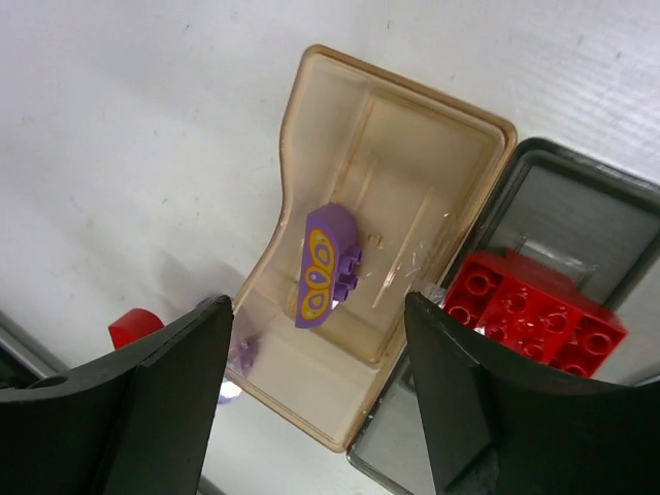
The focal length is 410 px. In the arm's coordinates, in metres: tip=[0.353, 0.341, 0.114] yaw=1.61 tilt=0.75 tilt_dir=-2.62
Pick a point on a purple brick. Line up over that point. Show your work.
Purple brick: pixel (325, 266)
Going straight down, the gripper lands at: (383, 254)
Error right in the image ≈ -0.019 m
Error up in the image ≈ 0.000 m
Image right, in the arm's axes = (cos(yaw), sin(yaw)) = (cos(1.61), sin(1.61)) = (-0.039, 0.999)
Image up, in the arm's axes = (-sin(yaw), cos(yaw)) = (-0.999, -0.039)
Move = error right * image right + error up * image up = -0.019 * (-0.039, 0.999) + 0.000 * (-0.999, -0.039) = (0.001, -0.019) m
Target = tip + move = (0.353, 0.341) + (0.001, -0.019) = (0.354, 0.322) m
Length of the move = sqrt(0.001^2 + (-0.019)^2) = 0.019 m
Lined up to begin with (within 0.02 m)? 0.019 < 0.02, so yes
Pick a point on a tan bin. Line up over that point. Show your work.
Tan bin: pixel (413, 135)
Going straight down, the gripper lands at: (383, 254)
Error right in the image ≈ 0.015 m
Error up in the image ≈ 0.062 m
Image right, in the arm's axes = (cos(yaw), sin(yaw)) = (cos(1.61), sin(1.61)) = (-0.039, 0.999)
Image up, in the arm's axes = (-sin(yaw), cos(yaw)) = (-0.999, -0.039)
Move = error right * image right + error up * image up = 0.015 * (-0.039, 0.999) + 0.062 * (-0.999, -0.039) = (-0.063, 0.013) m
Target = tip + move = (0.353, 0.341) + (-0.063, 0.013) = (0.290, 0.354) m
Length of the move = sqrt((-0.063)^2 + 0.013^2) = 0.064 m
Lined up to begin with (within 0.02 m)? 0.064 >= 0.02, so no
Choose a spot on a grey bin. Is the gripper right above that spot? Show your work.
Grey bin: pixel (578, 217)
Going straight down, the gripper lands at: (383, 254)
Error right in the image ≈ 0.089 m
Error up in the image ≈ 0.026 m
Image right, in the arm's axes = (cos(yaw), sin(yaw)) = (cos(1.61), sin(1.61)) = (-0.039, 0.999)
Image up, in the arm's axes = (-sin(yaw), cos(yaw)) = (-0.999, -0.039)
Move = error right * image right + error up * image up = 0.089 * (-0.039, 0.999) + 0.026 * (-0.999, -0.039) = (-0.029, 0.088) m
Target = tip + move = (0.353, 0.341) + (-0.029, 0.088) = (0.324, 0.429) m
Length of the move = sqrt((-0.029)^2 + 0.088^2) = 0.093 m
Lined up (within 0.02 m)? 0.093 >= 0.02, so no
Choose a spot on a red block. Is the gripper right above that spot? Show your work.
Red block: pixel (531, 310)
Going straight down, the gripper lands at: (383, 254)
Error right in the image ≈ 0.073 m
Error up in the image ≈ -0.007 m
Image right, in the arm's axes = (cos(yaw), sin(yaw)) = (cos(1.61), sin(1.61)) = (-0.039, 0.999)
Image up, in the arm's axes = (-sin(yaw), cos(yaw)) = (-0.999, -0.039)
Move = error right * image right + error up * image up = 0.073 * (-0.039, 0.999) + (-0.007) * (-0.999, -0.039) = (0.004, 0.073) m
Target = tip + move = (0.353, 0.341) + (0.004, 0.073) = (0.357, 0.414) m
Length of the move = sqrt(0.004^2 + 0.073^2) = 0.073 m
Lined up (within 0.02 m)? 0.073 >= 0.02, so no
